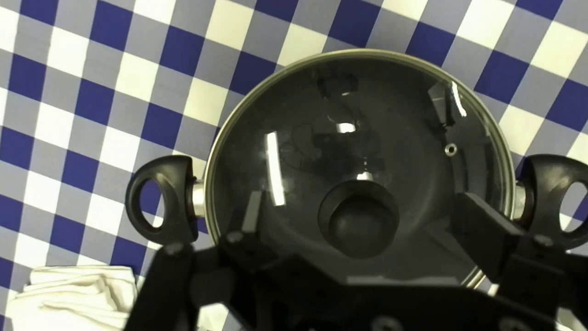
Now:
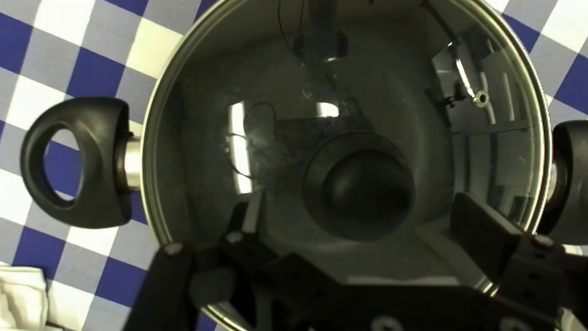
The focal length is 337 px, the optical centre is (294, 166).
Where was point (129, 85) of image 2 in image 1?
[186, 128]
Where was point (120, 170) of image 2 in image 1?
[189, 204]
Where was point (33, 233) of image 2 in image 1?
[123, 241]
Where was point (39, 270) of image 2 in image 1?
[129, 268]
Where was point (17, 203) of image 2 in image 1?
[111, 219]
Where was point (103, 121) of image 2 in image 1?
[176, 173]
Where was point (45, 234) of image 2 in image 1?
[132, 242]
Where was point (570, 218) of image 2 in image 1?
[536, 233]
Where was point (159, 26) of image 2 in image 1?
[207, 83]
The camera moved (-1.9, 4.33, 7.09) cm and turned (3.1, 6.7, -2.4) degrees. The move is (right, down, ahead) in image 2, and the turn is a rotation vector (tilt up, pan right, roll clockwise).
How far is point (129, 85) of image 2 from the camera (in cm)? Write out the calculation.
Match in image 1: (186, 128)
Lens distortion: small
With the camera's turn undone = (186, 128) rotated by (-3.1, -6.7, 2.4) degrees = (143, 140)
Disparity in y = 140 - 85 = 55 px
Pixels from centre = 140 - 166 = -26 px
Depth = (focal length * move down - pixels from centre * move ahead) / disparity = (337 * 4.33 - (-26) * 7.09) / 55 = (1459.21 - (-184.34)) / 55 = 1643.55 / 55 = 29.9 cm
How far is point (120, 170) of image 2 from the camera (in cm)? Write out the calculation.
Match in image 1: (189, 204)
Lens distortion: small
With the camera's turn undone = (189, 204) rotated by (-3.1, -6.7, 2.4) degrees = (141, 219)
Disparity in y = 219 - 170 = 49 px
Pixels from centre = 219 - 166 = 53 px
Depth = (focal length * move down - pixels from centre * move ahead) / disparity = (337 * 4.33 - 53 * 7.09) / 49 = (1459.21 - 375.77) / 49 = 1083.44 / 49 = 22.1 cm
